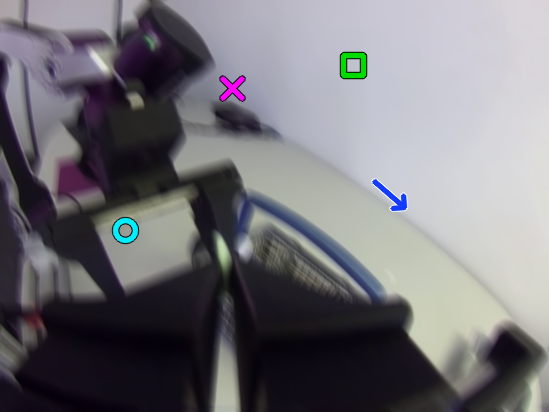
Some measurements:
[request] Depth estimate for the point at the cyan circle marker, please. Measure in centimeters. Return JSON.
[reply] {"estimate_cm": 49.9}
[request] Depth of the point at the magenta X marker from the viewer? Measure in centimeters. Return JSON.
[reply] {"estimate_cm": 133.8}
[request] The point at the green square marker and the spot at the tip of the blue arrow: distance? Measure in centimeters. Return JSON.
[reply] {"estimate_cm": 49.6}
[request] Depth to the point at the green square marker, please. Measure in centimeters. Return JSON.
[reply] {"estimate_cm": 77.0}
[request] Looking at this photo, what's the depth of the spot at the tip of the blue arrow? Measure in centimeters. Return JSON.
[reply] {"estimate_cm": 77.5}
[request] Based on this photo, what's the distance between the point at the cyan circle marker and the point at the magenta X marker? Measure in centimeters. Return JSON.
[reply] {"estimate_cm": 110.7}
